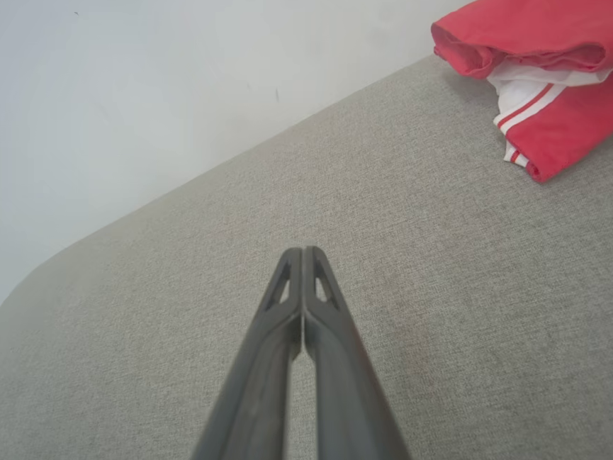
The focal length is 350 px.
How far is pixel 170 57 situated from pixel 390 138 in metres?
0.42

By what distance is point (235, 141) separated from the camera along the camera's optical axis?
24.72 inches

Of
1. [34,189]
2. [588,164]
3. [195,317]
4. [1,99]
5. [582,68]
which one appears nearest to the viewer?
[582,68]

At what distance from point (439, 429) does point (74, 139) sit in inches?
28.25

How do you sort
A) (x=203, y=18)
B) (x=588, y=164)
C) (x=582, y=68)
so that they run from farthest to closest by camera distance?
(x=203, y=18) → (x=588, y=164) → (x=582, y=68)

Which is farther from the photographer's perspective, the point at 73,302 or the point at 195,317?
the point at 73,302

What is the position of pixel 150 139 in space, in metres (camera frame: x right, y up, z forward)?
(-0.276, 0.160, 0.625)

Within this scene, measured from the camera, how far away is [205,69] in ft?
1.81

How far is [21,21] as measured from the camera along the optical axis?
506 millimetres

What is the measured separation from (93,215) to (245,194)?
539 mm

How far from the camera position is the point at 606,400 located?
119mm

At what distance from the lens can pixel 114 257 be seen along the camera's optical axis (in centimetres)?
40.7

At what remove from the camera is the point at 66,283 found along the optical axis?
437 millimetres

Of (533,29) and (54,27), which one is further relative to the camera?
(54,27)

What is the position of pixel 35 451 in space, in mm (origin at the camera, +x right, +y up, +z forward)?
(-214, -174, 258)

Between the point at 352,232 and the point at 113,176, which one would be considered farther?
the point at 113,176

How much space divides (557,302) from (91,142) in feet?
2.35

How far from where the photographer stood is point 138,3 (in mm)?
497

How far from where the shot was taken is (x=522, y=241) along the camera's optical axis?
17.2 centimetres

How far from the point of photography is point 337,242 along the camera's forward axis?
23.4 centimetres

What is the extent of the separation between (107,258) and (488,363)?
41.8cm

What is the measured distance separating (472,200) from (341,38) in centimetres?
41.7

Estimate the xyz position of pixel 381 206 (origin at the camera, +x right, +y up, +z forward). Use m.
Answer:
(0.051, 0.016, 0.237)
